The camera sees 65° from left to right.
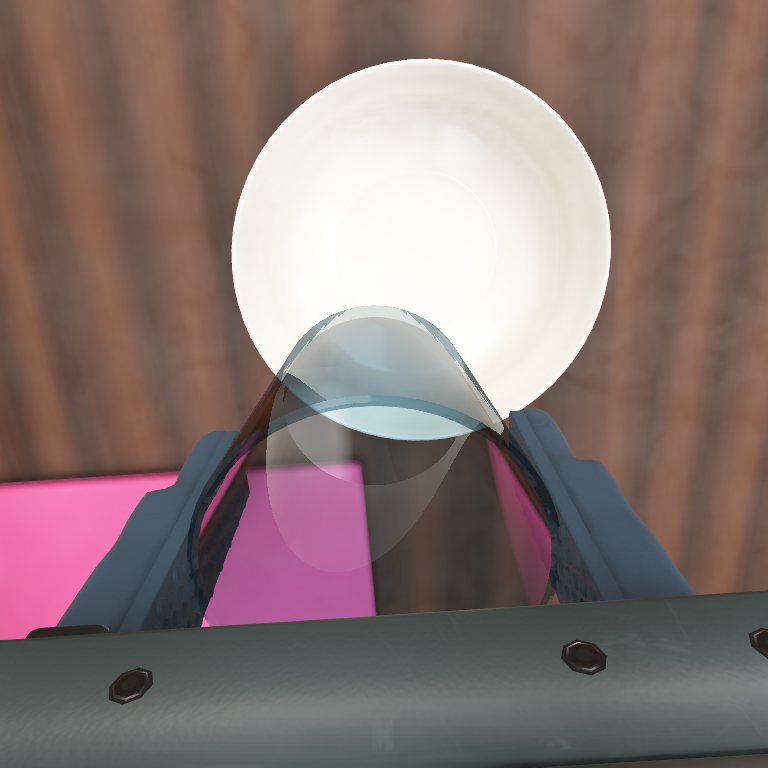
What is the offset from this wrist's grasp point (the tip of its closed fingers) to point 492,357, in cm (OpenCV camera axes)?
(6.4, -3.4, 17.6)

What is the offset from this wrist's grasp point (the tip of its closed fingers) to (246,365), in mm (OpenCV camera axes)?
(-81, -30, 198)

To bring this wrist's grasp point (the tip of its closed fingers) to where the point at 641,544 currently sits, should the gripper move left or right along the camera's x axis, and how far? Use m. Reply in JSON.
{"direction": "right", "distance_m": 0.046}

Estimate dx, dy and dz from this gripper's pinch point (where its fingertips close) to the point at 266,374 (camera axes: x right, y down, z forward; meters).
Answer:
(-0.069, -0.024, 0.201)

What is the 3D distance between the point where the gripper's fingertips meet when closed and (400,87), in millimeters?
188

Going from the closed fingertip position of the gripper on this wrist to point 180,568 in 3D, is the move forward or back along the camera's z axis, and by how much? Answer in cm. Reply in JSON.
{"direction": "back", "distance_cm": 5.3}

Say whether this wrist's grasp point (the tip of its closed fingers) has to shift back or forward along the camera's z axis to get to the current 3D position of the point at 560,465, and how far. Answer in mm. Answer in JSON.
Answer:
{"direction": "back", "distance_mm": 35}

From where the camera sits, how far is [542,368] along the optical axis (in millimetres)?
314

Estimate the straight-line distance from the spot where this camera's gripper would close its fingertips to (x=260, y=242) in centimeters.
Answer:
17.3

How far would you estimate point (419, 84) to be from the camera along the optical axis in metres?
0.270

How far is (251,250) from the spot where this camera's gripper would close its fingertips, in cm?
16.7

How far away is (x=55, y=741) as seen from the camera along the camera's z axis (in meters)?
0.061

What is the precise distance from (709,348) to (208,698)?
368 millimetres

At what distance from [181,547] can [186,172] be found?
26.2 centimetres

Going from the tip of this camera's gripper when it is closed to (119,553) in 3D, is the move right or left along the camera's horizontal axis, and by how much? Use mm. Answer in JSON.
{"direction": "left", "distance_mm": 47}

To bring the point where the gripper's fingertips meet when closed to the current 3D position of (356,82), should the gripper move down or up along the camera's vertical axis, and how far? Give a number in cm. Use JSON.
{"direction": "up", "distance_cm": 14.8}

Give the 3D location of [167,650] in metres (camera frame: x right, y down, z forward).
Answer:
(-0.026, 0.032, 0.071)

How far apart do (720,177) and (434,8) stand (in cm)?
17.5

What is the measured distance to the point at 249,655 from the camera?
70 millimetres

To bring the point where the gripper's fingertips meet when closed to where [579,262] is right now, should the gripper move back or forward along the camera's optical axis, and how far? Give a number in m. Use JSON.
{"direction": "forward", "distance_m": 0.139}
